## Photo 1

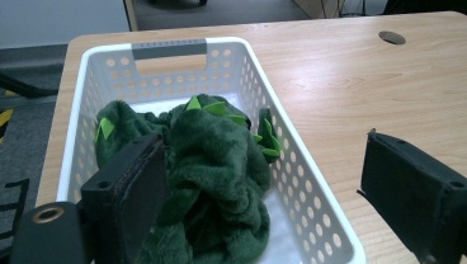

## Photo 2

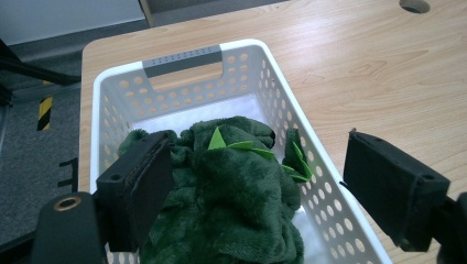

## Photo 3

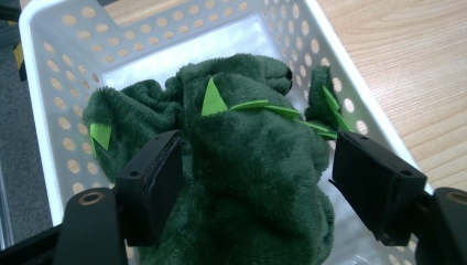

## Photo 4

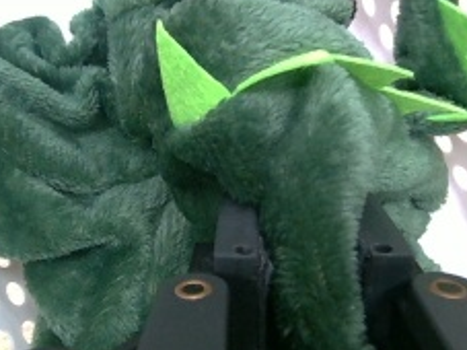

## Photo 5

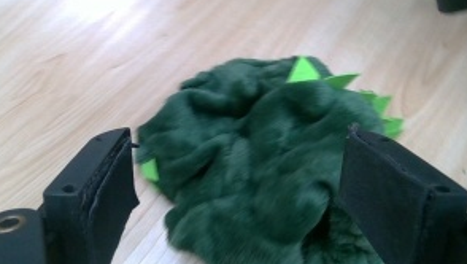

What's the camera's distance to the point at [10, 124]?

27.0 cm

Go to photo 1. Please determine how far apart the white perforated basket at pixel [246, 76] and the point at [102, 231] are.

26.8 cm

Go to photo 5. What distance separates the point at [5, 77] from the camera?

29.1 cm

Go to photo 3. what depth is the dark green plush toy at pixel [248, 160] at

10.4 cm

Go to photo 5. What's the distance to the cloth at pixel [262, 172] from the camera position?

20.9 cm

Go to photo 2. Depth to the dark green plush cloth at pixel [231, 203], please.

15.1 cm

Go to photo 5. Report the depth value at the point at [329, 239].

20.8 cm

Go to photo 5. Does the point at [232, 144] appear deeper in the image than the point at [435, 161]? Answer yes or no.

No

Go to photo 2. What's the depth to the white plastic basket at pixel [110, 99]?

23.8 cm

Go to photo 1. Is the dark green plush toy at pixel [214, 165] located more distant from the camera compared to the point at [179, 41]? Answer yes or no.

No

